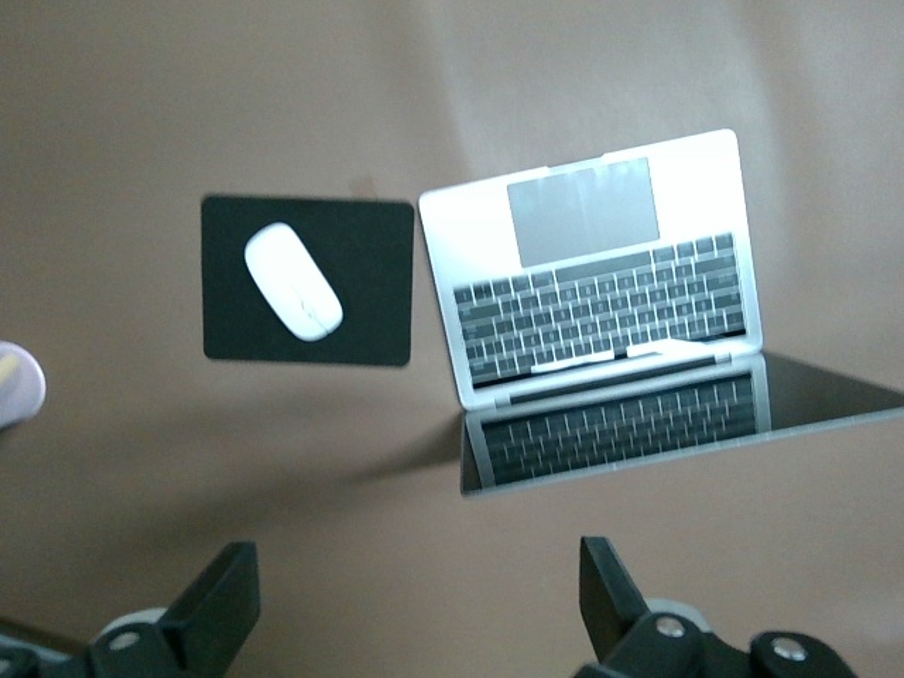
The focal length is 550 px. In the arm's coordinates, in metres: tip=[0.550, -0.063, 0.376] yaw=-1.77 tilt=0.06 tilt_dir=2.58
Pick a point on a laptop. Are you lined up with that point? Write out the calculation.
Laptop: pixel (595, 274)
Where the gripper would land: (454, 353)
Gap right in the picture ≈ 0.135 m
Gap up in the picture ≈ 0.072 m
Picture right, in the arm's axes = (cos(yaw), sin(yaw)) = (cos(-1.77), sin(-1.77)) = (-0.198, -0.980)
Picture up, in the arm's axes = (-sin(yaw), cos(yaw)) = (0.980, -0.198)
Move = gap right × picture right + gap up × picture up = 0.135 × (-0.198, -0.980) + 0.072 × (0.980, -0.198) = (0.044, -0.147) m
Goal = tip + move = (0.550, -0.063) + (0.044, -0.147) = (0.594, -0.210) m
Distance to move = √(0.044² + (-0.147)²) = 0.153 m
Lined up (within 0.02 m)? 0.153 ≥ 0.02, so no
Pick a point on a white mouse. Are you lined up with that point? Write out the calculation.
White mouse: pixel (293, 286)
Where the gripper would land: (454, 353)
Gap right in the picture ≈ -0.149 m
Gap up in the picture ≈ 0.069 m
Picture right, in the arm's axes = (cos(yaw), sin(yaw)) = (cos(-1.77), sin(-1.77)) = (-0.198, -0.980)
Picture up, in the arm's axes = (-sin(yaw), cos(yaw)) = (0.980, -0.198)
Move = gap right × picture right + gap up × picture up = -0.149 × (-0.198, -0.980) + 0.069 × (0.980, -0.198) = (0.097, 0.132) m
Goal = tip + move = (0.550, -0.063) + (0.097, 0.132) = (0.647, 0.069) m
Distance to move = √(0.097² + 0.132²) = 0.164 m
Lined up (within 0.02 m)? 0.164 ≥ 0.02, so no
